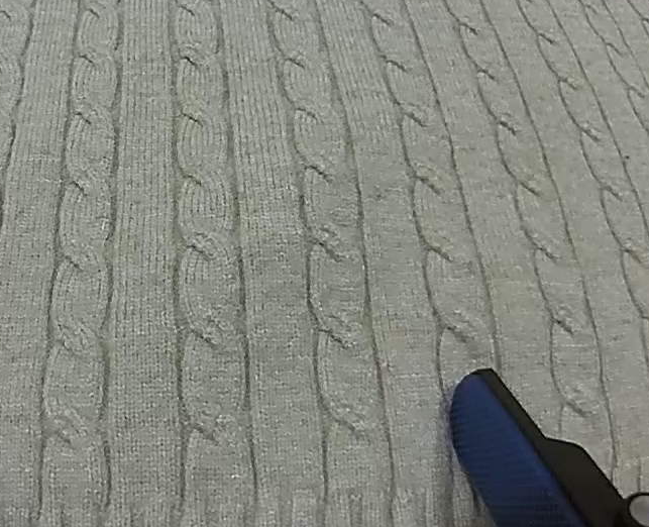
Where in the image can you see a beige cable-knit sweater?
(245, 116)

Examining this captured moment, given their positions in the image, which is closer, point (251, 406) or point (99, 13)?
point (251, 406)

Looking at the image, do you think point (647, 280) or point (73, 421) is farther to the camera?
point (647, 280)

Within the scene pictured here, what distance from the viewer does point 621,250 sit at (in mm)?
138

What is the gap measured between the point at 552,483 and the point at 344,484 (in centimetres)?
3.8

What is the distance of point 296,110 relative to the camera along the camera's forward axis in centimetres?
14.0

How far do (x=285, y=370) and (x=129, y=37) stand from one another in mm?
90

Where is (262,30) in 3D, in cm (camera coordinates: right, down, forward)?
(-1.4, -5.8, 15.0)

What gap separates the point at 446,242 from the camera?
0.430 ft

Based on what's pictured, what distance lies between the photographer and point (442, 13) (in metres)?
0.164

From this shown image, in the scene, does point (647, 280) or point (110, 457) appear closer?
point (110, 457)

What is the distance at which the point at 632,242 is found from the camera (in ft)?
0.458

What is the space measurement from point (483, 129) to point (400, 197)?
0.103ft

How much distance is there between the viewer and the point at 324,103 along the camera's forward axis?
0.467 ft

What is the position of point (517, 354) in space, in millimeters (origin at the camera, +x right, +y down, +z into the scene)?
(40, 19, 123)

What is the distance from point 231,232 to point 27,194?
4.3cm

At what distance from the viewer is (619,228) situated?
0.141 meters

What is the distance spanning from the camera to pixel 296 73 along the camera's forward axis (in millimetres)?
145
